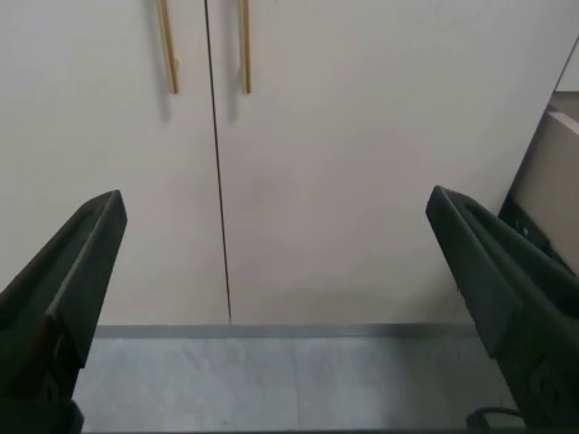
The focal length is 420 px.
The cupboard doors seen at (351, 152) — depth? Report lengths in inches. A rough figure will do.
21
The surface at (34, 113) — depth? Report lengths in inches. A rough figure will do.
18
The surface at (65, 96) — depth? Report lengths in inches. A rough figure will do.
18
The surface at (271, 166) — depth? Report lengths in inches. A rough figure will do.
21
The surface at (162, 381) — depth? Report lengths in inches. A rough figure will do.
30
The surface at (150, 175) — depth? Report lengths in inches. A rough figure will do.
21
